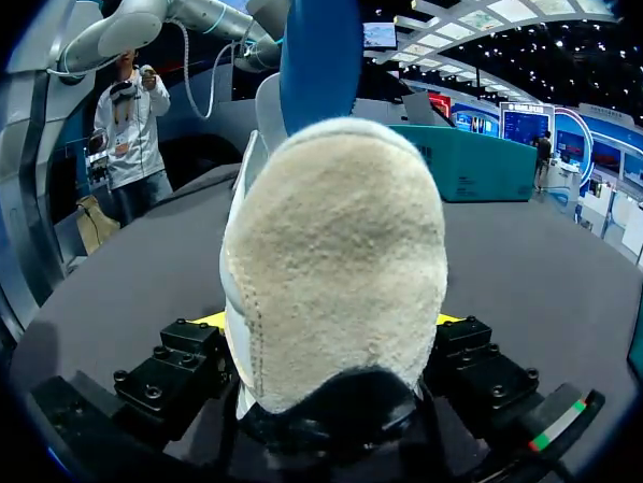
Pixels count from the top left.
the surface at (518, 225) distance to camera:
27.9 centimeters
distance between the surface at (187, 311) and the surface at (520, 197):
65.7 centimeters
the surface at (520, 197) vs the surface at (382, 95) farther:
the surface at (382, 95)
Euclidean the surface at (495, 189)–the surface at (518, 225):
12.9 centimeters
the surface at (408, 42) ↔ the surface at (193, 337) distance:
611.5 centimeters
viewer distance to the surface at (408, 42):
349.0 centimeters
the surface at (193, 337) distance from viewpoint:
6.9 centimeters
